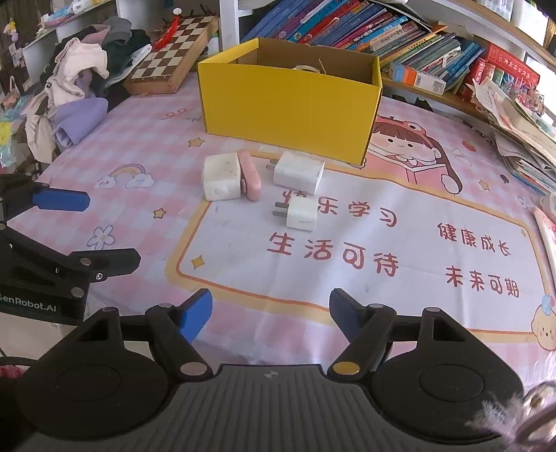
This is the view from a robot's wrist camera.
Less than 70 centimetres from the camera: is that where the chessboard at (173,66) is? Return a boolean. true
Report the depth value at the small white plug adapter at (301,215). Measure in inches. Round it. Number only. 10
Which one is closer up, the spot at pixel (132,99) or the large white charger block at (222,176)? large white charger block at (222,176)
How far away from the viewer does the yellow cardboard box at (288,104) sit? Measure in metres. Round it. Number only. 0.30
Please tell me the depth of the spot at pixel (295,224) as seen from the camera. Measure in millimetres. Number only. 260
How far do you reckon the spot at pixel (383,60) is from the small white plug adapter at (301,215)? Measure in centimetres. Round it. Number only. 56
